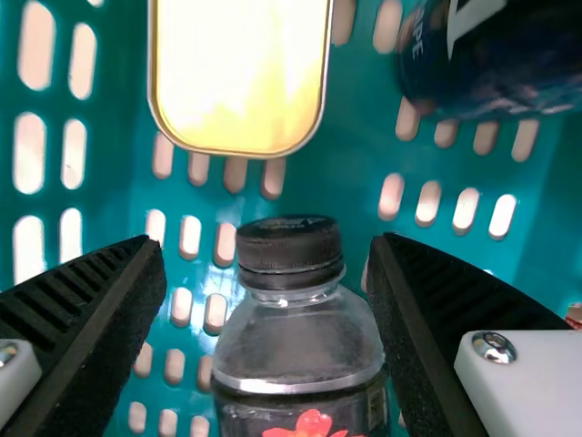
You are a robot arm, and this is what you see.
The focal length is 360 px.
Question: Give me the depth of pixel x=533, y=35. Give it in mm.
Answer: It's roughly 68 mm from the lens.

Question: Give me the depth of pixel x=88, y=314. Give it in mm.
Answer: It's roughly 81 mm from the lens.

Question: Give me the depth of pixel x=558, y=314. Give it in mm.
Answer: It's roughly 144 mm from the lens.

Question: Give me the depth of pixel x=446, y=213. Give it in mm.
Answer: It's roughly 167 mm from the lens.

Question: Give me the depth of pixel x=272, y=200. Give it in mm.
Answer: It's roughly 169 mm from the lens.

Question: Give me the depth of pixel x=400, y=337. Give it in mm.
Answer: It's roughly 85 mm from the lens.

